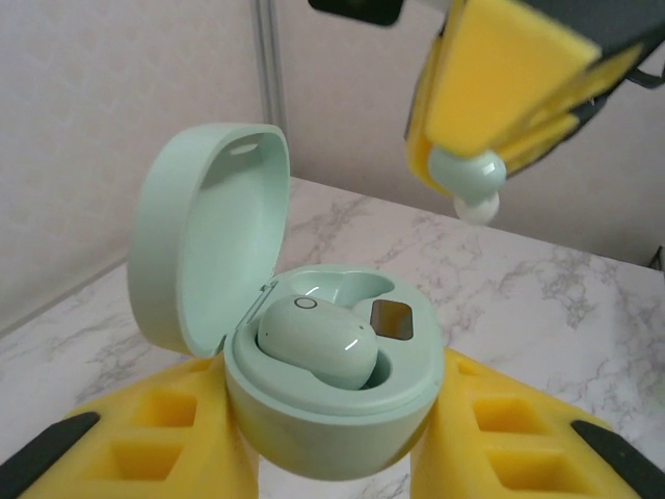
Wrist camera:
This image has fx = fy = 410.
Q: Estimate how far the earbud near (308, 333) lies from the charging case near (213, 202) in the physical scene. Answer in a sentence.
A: The segment joining the charging case near (213, 202) and the earbud near (308, 333) has a length of 3.5 centimetres.
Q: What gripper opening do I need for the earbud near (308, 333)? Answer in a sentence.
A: From the image, the width of the earbud near (308, 333) is estimated at 1.2 centimetres.
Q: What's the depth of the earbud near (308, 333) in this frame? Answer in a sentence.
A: Looking through the camera, the earbud near (308, 333) is about 6.5 centimetres away.
